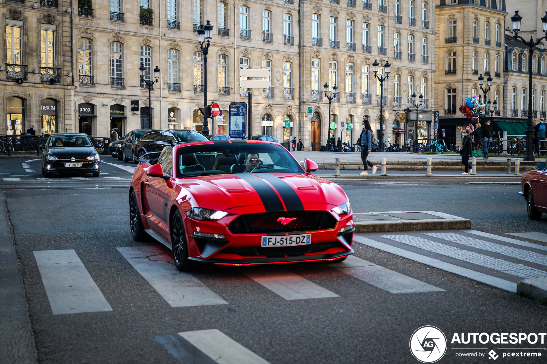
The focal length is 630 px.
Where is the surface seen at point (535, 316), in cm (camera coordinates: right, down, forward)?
(204, 105, 496)

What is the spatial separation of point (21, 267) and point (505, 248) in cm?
579

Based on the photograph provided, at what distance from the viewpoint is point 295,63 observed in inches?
2245

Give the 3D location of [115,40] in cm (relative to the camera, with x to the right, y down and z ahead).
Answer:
(-1172, -1047, 4697)

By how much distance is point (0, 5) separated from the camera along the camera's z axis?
41.6 meters

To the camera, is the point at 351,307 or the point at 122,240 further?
the point at 122,240

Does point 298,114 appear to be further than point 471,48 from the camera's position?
No

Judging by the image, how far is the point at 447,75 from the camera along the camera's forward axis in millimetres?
73188

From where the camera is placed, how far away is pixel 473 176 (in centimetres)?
2512

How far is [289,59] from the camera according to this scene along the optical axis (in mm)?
56472

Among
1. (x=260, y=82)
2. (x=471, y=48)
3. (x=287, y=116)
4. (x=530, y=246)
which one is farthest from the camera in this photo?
(x=471, y=48)

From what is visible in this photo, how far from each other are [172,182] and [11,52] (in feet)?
131

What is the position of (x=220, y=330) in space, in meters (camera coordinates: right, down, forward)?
(-0.38, 1.07, 4.56)

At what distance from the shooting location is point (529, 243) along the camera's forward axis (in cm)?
859

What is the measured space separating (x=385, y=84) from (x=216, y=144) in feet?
192

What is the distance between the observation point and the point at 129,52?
156ft

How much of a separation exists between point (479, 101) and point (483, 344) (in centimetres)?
6039

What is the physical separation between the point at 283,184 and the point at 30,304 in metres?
2.72

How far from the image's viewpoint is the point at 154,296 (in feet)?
18.2

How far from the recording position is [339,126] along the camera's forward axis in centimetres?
6069

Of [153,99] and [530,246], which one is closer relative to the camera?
[530,246]

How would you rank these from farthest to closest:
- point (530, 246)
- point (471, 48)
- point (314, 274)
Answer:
point (471, 48)
point (530, 246)
point (314, 274)

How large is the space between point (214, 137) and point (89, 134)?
1928cm
